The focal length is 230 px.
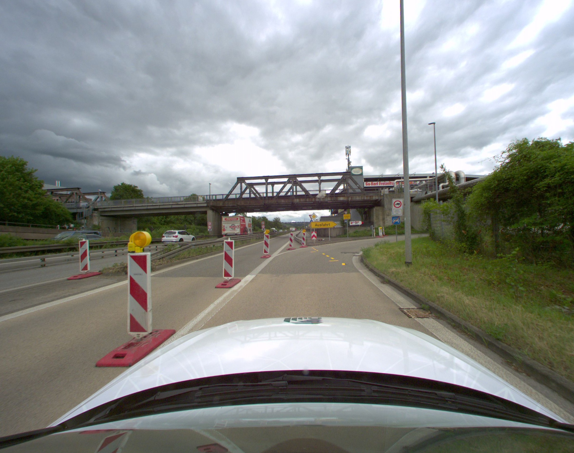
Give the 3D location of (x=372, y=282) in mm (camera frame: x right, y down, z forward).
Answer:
(2442, 1570, 6405)

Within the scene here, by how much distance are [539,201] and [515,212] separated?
779 mm

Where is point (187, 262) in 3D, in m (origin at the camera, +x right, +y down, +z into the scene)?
(-4.70, 1.70, 11.28)

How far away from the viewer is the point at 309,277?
23.7 feet

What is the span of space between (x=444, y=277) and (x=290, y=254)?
922 centimetres

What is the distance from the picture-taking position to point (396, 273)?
6487 mm

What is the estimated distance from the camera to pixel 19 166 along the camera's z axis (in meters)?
38.3

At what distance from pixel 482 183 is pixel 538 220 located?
71.9 inches

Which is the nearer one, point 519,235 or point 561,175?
point 561,175

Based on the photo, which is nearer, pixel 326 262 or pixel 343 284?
pixel 343 284

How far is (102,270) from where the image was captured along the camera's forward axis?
32.6 ft

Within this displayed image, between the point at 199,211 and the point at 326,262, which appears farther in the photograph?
the point at 199,211

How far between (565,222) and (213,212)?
44142 mm

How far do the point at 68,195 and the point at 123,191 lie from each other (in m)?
11.9

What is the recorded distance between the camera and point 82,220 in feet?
148

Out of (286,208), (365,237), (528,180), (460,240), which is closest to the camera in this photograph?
(528,180)

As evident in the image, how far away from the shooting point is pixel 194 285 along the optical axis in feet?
22.3

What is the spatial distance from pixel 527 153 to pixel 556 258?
2.97 meters

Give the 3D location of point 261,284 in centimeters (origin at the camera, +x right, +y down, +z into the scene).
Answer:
(-71, 163, 665)

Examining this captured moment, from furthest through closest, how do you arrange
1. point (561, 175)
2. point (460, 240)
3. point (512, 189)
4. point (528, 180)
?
point (460, 240)
point (512, 189)
point (528, 180)
point (561, 175)

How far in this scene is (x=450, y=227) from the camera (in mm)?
11648

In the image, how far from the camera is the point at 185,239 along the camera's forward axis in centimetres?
2681

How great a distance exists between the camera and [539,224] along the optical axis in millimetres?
5781
